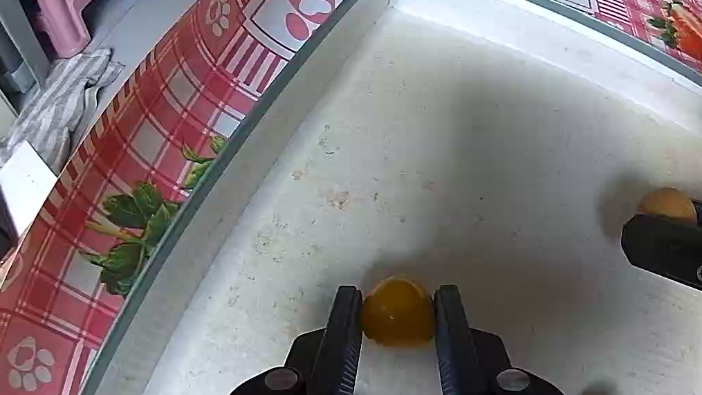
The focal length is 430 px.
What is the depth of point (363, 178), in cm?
16.2
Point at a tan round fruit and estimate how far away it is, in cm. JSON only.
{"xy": [669, 200], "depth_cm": 12.8}
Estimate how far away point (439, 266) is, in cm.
14.6
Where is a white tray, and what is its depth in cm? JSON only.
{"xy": [461, 129], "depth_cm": 18.0}
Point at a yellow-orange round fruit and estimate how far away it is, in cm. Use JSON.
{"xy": [395, 316], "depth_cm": 11.4}
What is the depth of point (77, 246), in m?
0.106
